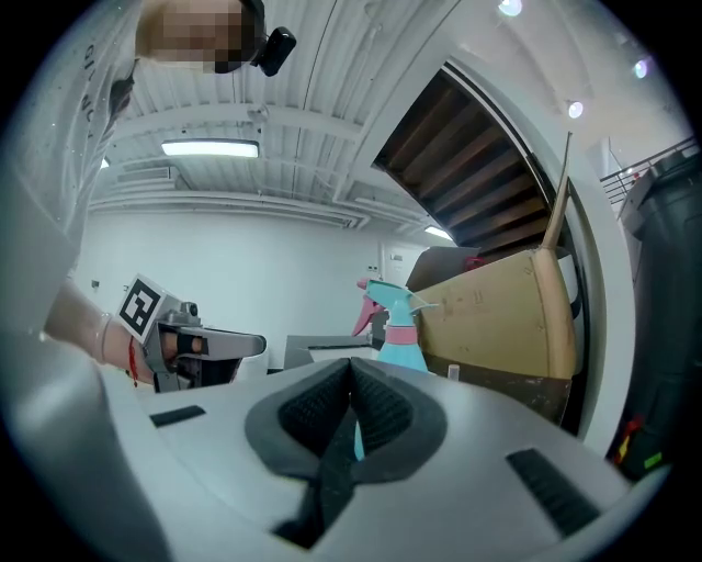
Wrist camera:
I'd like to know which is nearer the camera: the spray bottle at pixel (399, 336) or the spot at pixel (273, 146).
the spray bottle at pixel (399, 336)
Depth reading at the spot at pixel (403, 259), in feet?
around 10.2 feet
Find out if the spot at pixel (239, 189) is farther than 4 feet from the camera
yes
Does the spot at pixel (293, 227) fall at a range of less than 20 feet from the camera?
yes
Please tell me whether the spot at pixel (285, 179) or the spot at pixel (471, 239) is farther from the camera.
the spot at pixel (285, 179)
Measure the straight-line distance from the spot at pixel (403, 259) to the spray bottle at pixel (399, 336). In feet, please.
around 10.4 feet
